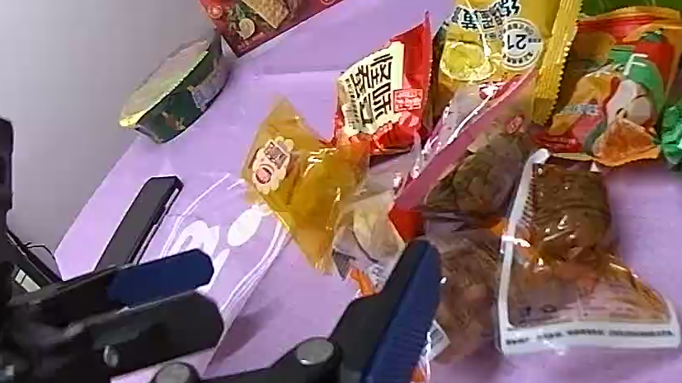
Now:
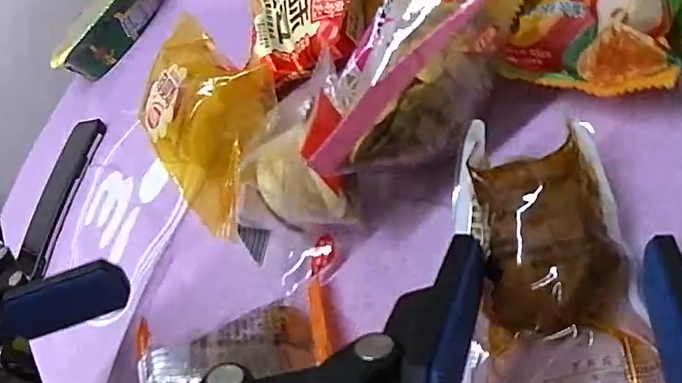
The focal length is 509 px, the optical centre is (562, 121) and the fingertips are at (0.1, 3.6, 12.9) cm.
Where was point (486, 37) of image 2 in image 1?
[515, 122]
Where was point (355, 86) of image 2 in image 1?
[427, 159]
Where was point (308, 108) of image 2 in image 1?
[401, 179]
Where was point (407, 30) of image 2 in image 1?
[465, 120]
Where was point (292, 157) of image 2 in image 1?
[383, 212]
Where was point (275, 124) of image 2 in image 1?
[367, 187]
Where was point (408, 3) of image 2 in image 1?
[467, 102]
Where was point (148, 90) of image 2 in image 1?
[253, 154]
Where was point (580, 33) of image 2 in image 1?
[595, 125]
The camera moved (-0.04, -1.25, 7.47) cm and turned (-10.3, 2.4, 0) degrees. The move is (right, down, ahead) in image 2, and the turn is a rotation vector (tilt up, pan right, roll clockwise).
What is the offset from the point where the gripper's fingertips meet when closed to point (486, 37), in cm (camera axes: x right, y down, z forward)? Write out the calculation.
In image 1: (515, 122)
Lens distortion: small
Without the rotation = (515, 122) rotated by (10.3, -2.4, 0) degrees = (492, 29)
Disparity in y = 29 - 37 = -8 px, too small to triangulate
Estimated depth ≈ 14.5 cm
Right of the camera = (x - centre x) × depth / focal length = (486 - 562) × 14.5 / 509 = -2.2 cm
Down from the camera = (y - centre y) × depth / focal length = (37 - 121) × 14.5 / 509 = -2.4 cm
Offset = (right, down, depth) - fingertips = (-2.2, -2.4, 14.5) - (0.1, 3.6, 12.9) = (-2.3, -6.0, 1.6) cm
Is that point where the fingertips would close? no
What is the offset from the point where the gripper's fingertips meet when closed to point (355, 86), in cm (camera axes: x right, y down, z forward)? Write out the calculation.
In image 1: (427, 159)
Lens distortion: too large to triangulate
Estimated depth ≈ 13.8 cm
Right of the camera ≈ -6.0 cm
Down from the camera ≈ -1.0 cm
Offset = (right, down, depth) - fingertips = (-6.0, -1.0, 13.8) - (0.1, 3.6, 12.9) = (-6.1, -4.6, 0.9) cm
Is that point where the fingertips would close? no
